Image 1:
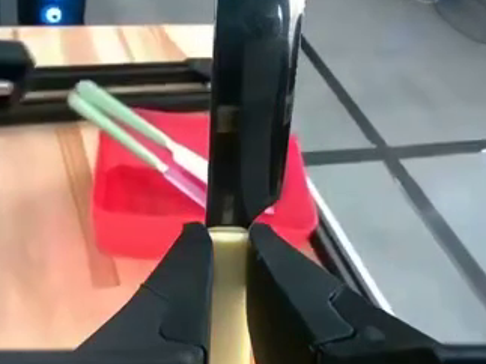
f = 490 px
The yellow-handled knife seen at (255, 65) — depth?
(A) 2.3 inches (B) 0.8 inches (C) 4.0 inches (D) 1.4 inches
(C)
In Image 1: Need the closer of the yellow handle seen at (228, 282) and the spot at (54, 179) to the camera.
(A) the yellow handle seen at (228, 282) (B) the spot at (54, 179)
(A)
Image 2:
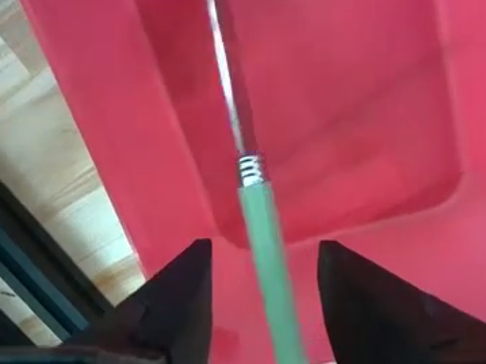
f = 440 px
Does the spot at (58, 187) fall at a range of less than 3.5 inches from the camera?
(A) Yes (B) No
(B)
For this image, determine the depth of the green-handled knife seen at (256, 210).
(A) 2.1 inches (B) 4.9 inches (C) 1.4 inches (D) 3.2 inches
(B)
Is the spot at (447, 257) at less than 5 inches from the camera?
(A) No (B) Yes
(A)
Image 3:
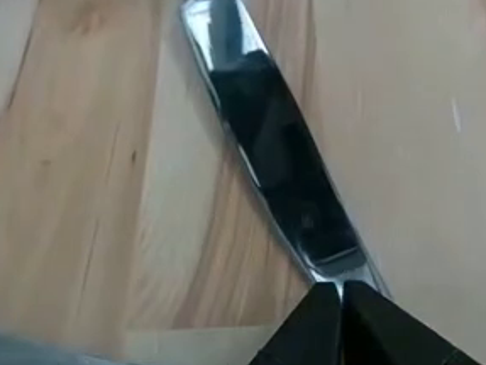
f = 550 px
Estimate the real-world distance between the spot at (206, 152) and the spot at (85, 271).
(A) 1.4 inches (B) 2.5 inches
(A)
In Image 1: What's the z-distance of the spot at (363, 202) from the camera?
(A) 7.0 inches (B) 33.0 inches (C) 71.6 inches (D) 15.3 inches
(C)
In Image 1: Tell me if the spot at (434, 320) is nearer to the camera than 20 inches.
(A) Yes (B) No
(B)
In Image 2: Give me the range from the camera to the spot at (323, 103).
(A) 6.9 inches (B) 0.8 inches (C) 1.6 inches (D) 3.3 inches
(A)
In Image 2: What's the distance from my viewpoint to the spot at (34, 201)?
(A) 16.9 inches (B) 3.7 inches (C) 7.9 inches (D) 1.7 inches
(C)
